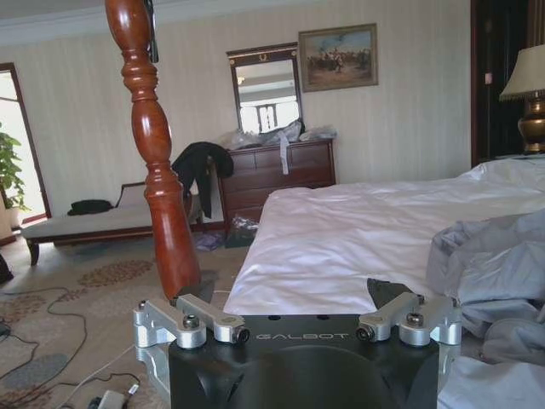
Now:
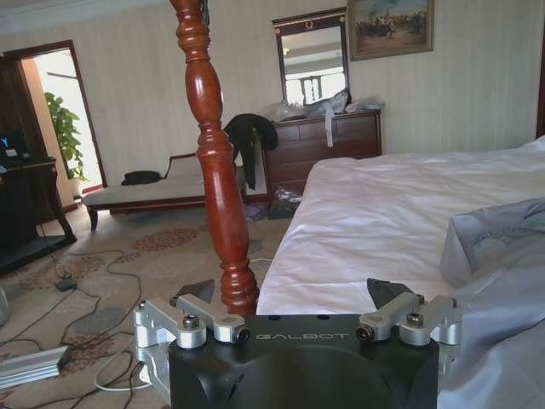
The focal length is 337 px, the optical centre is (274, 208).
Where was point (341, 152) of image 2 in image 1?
[297, 179]
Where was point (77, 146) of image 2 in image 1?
[17, 174]
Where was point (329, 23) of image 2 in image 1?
[281, 56]
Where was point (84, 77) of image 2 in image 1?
[26, 100]
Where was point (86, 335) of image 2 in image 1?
[18, 390]
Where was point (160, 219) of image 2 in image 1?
[110, 250]
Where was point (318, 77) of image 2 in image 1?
[273, 105]
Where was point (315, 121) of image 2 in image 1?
[270, 149]
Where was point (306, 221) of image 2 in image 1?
[260, 260]
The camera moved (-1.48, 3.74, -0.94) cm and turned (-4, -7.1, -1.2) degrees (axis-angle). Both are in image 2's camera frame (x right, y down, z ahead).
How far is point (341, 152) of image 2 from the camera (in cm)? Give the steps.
Match in image 1: (297, 179)
Lens distortion: small
Without the rotation = (297, 179) rotated by (4, 7.1, 1.2) degrees = (341, 155)
Disparity in y = 155 - 152 = 3 px, too small to triangulate
Depth: about 325.1 cm
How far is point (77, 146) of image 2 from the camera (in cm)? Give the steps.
Match in image 1: (17, 174)
Lens distortion: small
Without the rotation = (17, 174) rotated by (4, 7.1, 1.2) degrees = (77, 149)
Disparity in y = 149 - 146 = 3 px, too small to triangulate
Depth: about 535.5 cm
